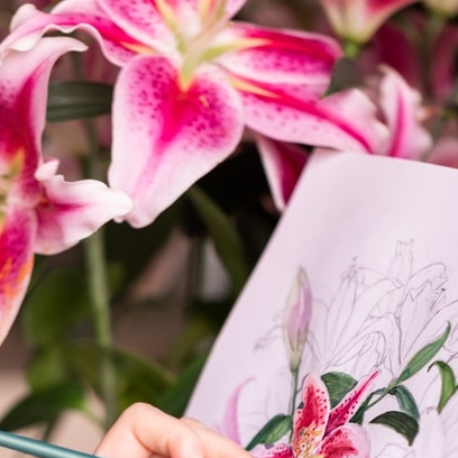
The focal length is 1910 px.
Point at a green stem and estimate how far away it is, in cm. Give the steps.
Pixel: (101, 321)
Edges: (94, 231), (110, 424)
Size in the image = sqrt((110 - 94)^2 + (424 - 231)^2) = 194 px
Real size ≈ 9.4 cm
Depth = focal length * real size / size in the image = 1910 * 9.4 / 194 = 92.5 cm
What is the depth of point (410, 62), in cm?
94.3
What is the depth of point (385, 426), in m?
0.69
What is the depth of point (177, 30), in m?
0.78
